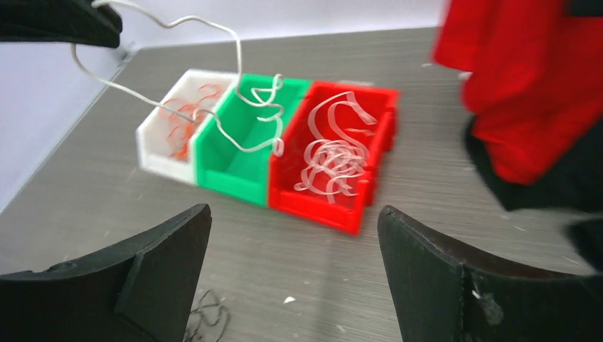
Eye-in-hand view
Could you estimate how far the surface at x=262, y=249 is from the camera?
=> Roughly 15.4 in.
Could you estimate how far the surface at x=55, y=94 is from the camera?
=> Roughly 28.3 in.
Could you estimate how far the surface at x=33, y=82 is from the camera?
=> Roughly 26.5 in.
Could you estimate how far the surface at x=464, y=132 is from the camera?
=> Roughly 16.2 in.
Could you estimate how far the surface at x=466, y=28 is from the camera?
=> Roughly 10.3 in.
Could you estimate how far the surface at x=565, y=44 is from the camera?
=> Roughly 8.8 in.
